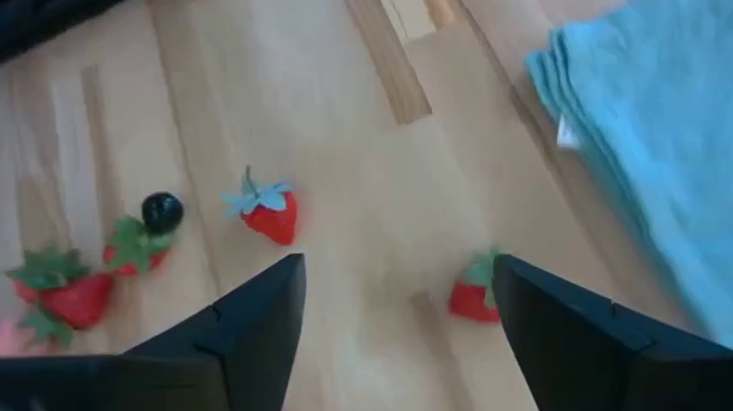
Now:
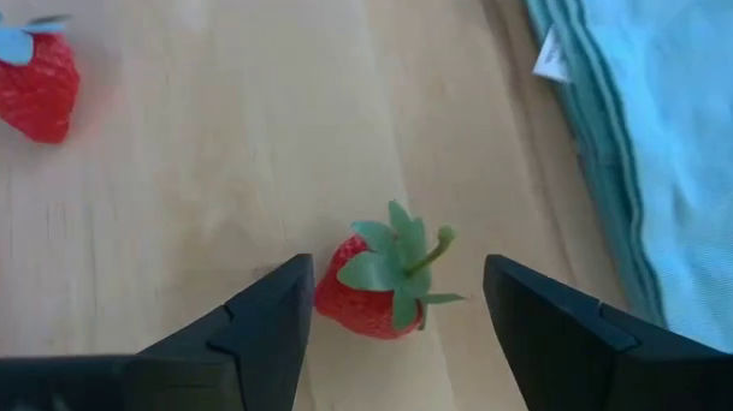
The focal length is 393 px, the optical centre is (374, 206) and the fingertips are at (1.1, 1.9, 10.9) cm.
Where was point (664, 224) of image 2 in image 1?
[668, 225]
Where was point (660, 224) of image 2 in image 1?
[664, 226]
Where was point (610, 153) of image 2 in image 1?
[617, 187]
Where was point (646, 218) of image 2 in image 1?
[653, 225]
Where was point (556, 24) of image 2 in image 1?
[564, 111]
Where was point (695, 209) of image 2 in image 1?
[689, 212]
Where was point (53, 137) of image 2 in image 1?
[289, 241]
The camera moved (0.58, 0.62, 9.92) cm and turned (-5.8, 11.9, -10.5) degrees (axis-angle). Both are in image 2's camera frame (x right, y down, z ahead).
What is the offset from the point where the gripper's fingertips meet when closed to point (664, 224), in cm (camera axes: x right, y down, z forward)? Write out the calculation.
Match in image 1: (668, 225)
Lens distortion: small
Corrected for the turn = (668, 225) rotated by (5.8, -11.9, 10.5) degrees = (552, 225)
Parallax in x = 552 − 664 = -112 px
Pixels from centre = 552 − 374 = 178 px
Depth = (focal length × move right − pixels from centre × move ahead) ÷ parallax = (393 × 0.58 − 178 × 9.92) ÷ (-112) = (227.94 − 1765.76) ÷ (-112) = -1537.82 ÷ (-112) = 13.7 cm
Right of the camera ≈ 10.3 cm
Down from the camera ≈ 0.6 cm
From the fingertips = (right, down, depth) − fingertips = (10.3, 0.6, 13.7) − (1.1, 1.9, 10.9) = (9.2, -1.3, 2.8) cm
If I closed now, would that point be between the fingertips? no
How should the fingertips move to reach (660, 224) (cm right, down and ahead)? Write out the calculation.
Match in image 1: (664, 226)
Lens distortion: small
Corrected for the turn = (664, 226) rotated by (5.8, -11.9, 10.5) degrees = (549, 226)
Parallax in x = 549 − 660 = -111 px
Pixels from centre = 549 − 374 = 175 px
Depth = (focal length × move right − pixels from centre × move ahead) ÷ parallax = (393 × 0.58 − 175 × 9.92) ÷ (-111) = (227.94 − 1736) ÷ (-111) = -1508.06 ÷ (-111) = 13.6 cm
Right of the camera = (x − centre x) × depth ÷ focal length = (660 − 374) × 13.6 ÷ 393 = 9.9 cm
Down from the camera = (y − centre y) × depth ÷ focal length = (224 − 206) × 13.6 ÷ 393 = 0.6 cm
From the fingertips = (right, down, depth) − fingertips = (9.9, 0.6, 13.6) − (1.1, 1.9, 10.9) = (8.8, -1.3, 2.7) cm
If I closed now, would that point be between the fingertips? no
